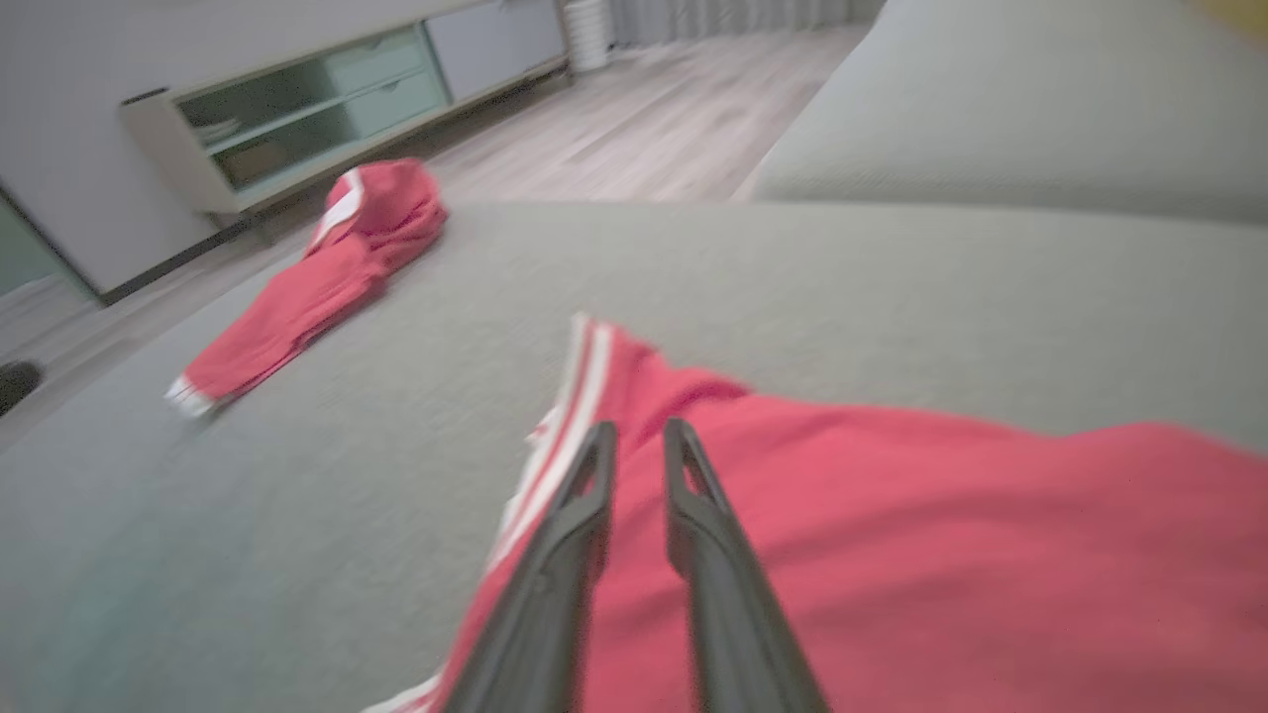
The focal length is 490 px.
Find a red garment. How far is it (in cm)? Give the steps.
Position in the image: (384, 216)
Endpoints: (181, 410), (426, 171)
Size in the image = sqrt((426 - 181)**2 + (410 - 171)**2) = 342 px
Physical size ~ 25.7 cm
Depth = focal length * physical size / size in the image = 490 * 25.7 / 342 = 36.8 cm
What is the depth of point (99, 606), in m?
0.218
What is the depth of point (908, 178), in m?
0.460
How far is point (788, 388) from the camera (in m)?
0.206
